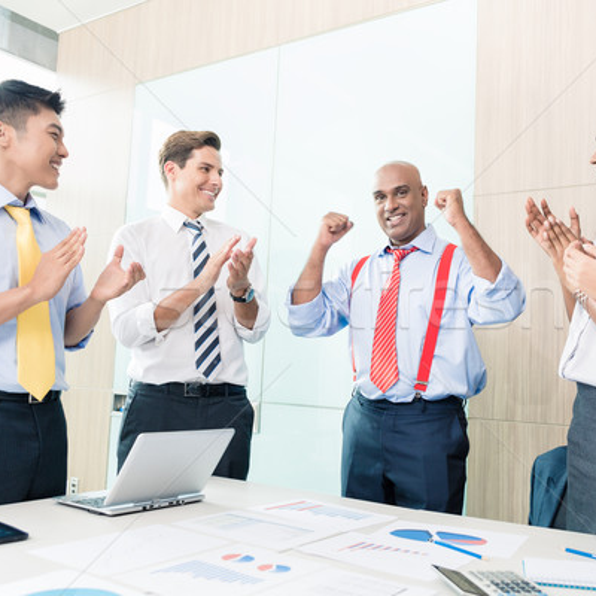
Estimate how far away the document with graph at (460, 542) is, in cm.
98.2
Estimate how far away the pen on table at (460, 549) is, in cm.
91.2
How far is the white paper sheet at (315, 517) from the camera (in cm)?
112.2
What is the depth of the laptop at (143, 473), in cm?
112.4
